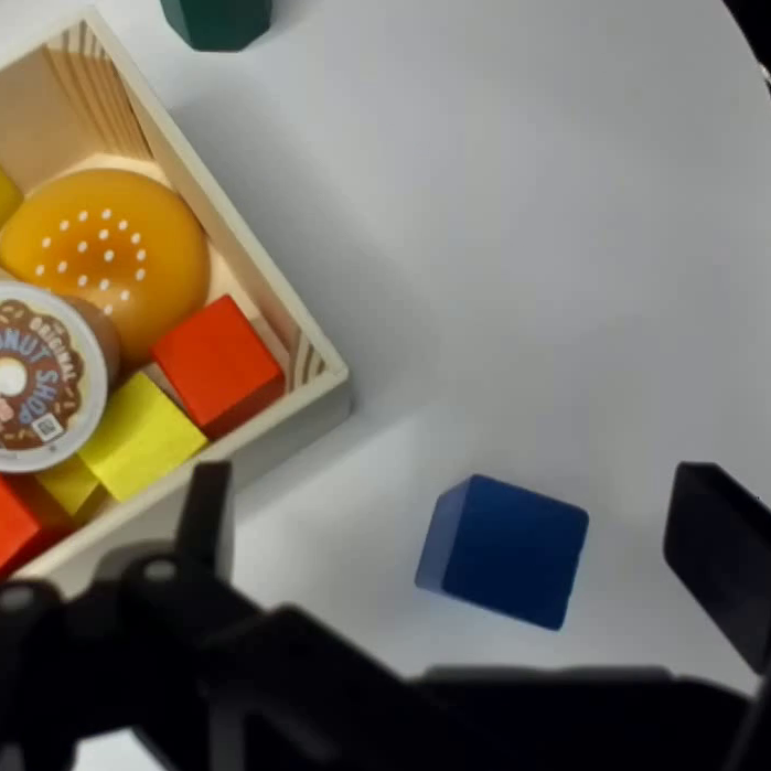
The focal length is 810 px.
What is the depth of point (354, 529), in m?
0.255
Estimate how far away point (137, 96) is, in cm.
22.3
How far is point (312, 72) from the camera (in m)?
0.287
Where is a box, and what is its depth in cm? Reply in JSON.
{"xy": [61, 114], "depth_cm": 25.3}
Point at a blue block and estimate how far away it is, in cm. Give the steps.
Pixel: (502, 549)
Edges: (485, 607), (523, 489)
Span in pixels = √((523 - 485)² + (607 - 489)²) = 124 px
Actual span ≈ 2.9 cm
Distance = focal length × actual span / span in pixels = 810 × 2.9 / 124 = 18.9 cm
